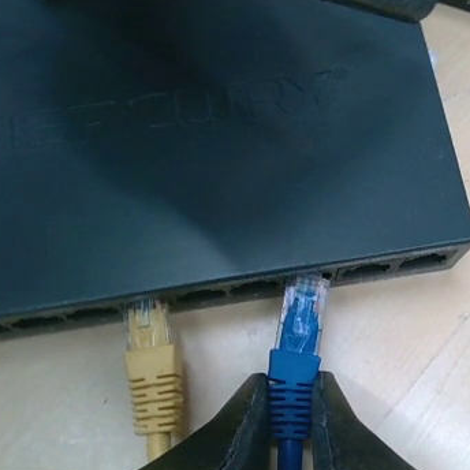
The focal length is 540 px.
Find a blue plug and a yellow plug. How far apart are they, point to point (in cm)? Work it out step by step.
Blue plug: at (301, 346), depth ~ 14.2 cm
Yellow plug: at (152, 355), depth ~ 14.0 cm
Offset in the image plane ~ 3.9 cm
Depth offset = 14.2 - 14.0 = 0.2 cm
Straight-line distance = sqrt(offset in the image plane**2 + depth offset**2) = sqrt(3.9**2 + 0.2**2) = 3.9 cm
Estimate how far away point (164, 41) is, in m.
0.151
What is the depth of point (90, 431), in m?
0.151
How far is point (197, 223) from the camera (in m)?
0.140
